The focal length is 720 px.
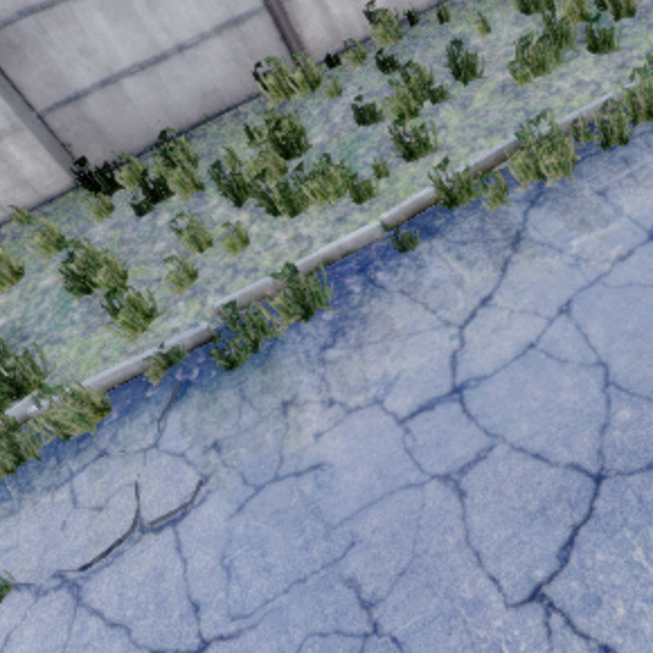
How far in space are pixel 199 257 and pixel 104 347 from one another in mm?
1103

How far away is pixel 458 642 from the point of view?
3.61m

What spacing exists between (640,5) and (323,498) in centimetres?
587

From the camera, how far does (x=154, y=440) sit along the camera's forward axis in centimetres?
556

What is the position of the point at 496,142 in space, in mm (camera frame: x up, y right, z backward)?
(1665, 1543, -6207)

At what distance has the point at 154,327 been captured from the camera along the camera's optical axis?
6.51 meters

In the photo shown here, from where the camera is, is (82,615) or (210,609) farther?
(82,615)

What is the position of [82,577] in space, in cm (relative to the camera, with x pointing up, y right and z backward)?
(-150, -141, -502)

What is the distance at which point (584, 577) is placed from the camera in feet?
11.5

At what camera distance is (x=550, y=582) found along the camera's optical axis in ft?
11.7

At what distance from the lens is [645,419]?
12.6ft

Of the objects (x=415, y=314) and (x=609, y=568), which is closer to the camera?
(x=609, y=568)

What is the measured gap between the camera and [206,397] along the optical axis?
562cm

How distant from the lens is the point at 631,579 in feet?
11.1

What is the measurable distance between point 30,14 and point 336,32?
3.21m

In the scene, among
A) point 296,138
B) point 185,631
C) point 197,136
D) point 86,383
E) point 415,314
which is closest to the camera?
point 185,631

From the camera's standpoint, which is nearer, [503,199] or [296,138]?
[503,199]

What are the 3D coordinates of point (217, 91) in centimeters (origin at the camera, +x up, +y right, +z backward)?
(283, -123, -876)

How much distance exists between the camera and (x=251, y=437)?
515 centimetres

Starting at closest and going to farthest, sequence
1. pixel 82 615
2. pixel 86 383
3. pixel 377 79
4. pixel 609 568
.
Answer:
pixel 609 568 → pixel 82 615 → pixel 86 383 → pixel 377 79

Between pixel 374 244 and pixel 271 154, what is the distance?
181 centimetres

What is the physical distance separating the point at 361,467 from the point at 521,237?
208 cm

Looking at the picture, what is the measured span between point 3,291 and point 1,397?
76.7 inches
